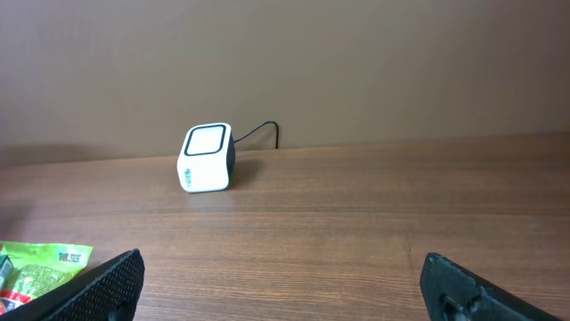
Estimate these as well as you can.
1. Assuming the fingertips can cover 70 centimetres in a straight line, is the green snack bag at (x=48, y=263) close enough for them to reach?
yes
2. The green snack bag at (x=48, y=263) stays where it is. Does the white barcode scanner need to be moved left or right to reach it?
left
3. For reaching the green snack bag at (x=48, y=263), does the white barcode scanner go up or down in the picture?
down
